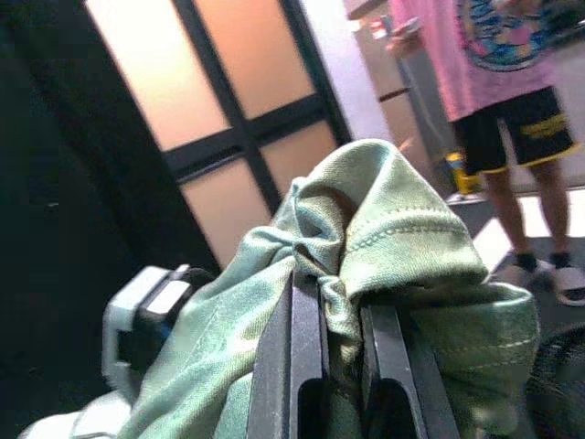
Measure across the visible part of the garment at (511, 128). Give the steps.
True size ~ 20.7 cm
Edges: (503, 103), (523, 165)
Size in the image = sqrt((523 - 503)**2 + (165 - 103)**2) = 65 px
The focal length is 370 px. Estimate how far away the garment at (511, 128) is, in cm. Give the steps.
Distance from the camera = focal length * true size / size in the image = 370 * 20.7 / 65 = 117.8 cm
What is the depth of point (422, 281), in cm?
8.1
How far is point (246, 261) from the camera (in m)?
0.144
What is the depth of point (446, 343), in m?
0.087
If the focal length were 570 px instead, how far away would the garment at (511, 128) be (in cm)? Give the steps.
Distance from the camera = focal length * true size / size in the image = 570 * 20.7 / 65 = 181.5 cm
